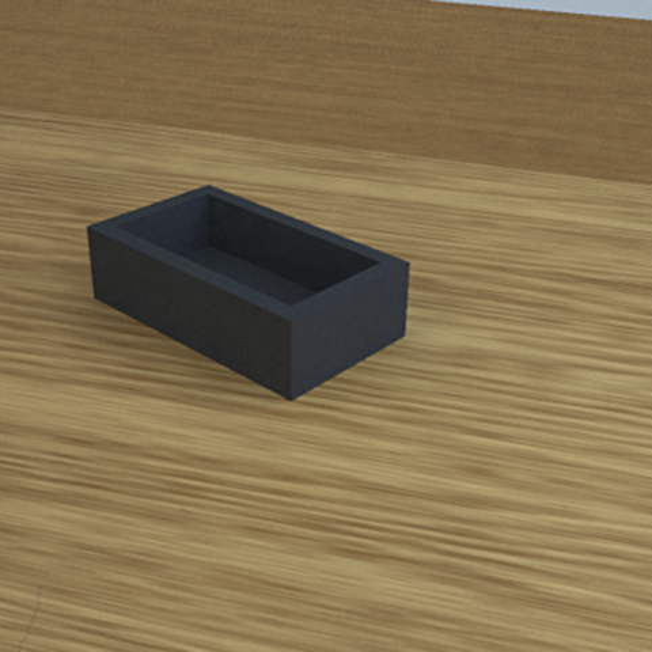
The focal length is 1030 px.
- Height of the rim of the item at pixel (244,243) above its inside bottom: 1.8 cm
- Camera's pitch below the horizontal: 29 deg
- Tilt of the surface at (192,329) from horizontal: 90 deg
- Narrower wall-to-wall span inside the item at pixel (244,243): 3.6 cm
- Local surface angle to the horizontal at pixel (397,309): 90 deg
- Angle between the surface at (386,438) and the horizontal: 0 deg
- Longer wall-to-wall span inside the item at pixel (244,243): 7.1 cm
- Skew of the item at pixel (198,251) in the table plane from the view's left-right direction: 42 deg
